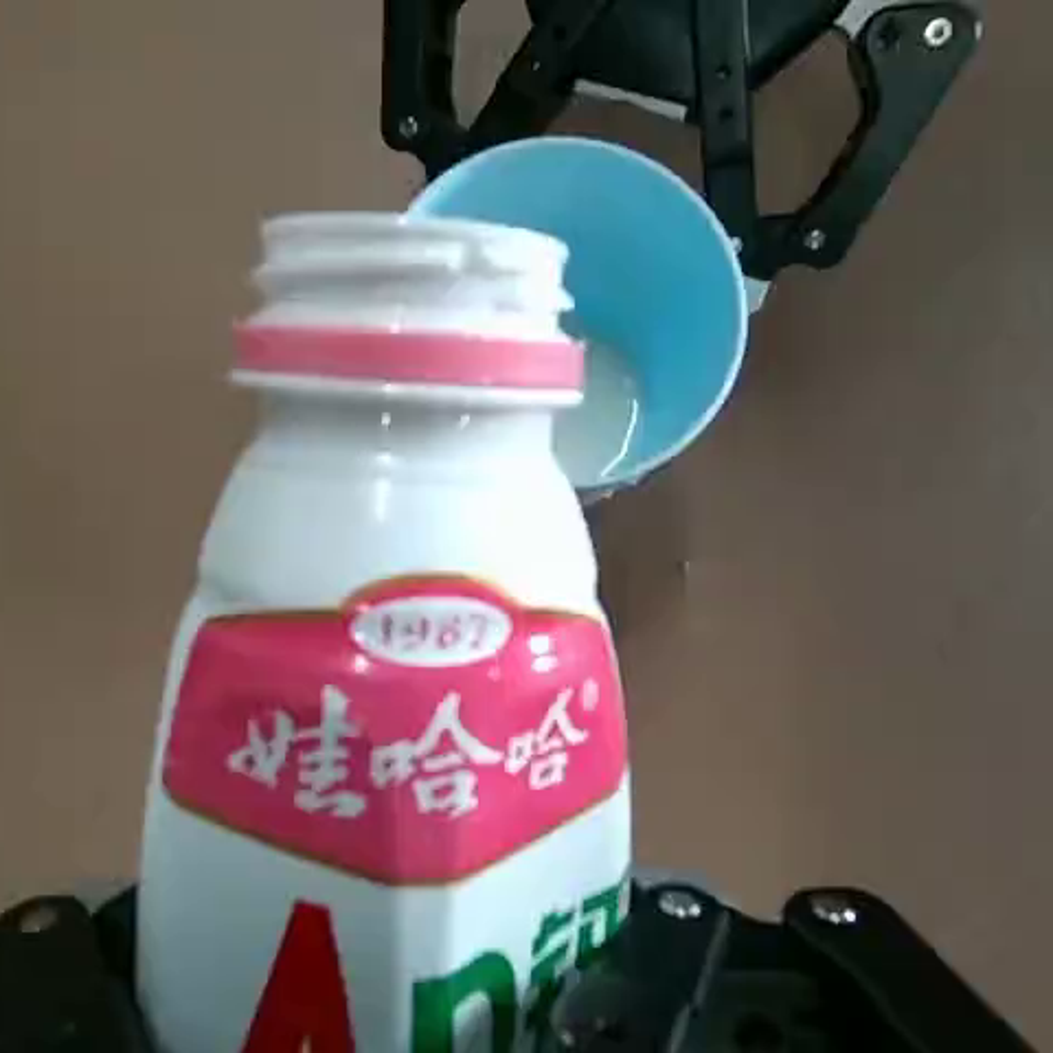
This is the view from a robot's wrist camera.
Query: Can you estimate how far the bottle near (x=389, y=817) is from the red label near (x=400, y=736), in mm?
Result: 7 millimeters
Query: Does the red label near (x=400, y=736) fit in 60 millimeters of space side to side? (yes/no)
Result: yes
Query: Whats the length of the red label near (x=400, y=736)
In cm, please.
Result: 4.7 centimeters
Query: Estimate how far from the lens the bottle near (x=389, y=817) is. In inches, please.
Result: 3.0 inches
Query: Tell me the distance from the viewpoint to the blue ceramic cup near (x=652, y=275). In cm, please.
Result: 19.5 centimeters
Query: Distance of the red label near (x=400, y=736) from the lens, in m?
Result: 0.075 meters
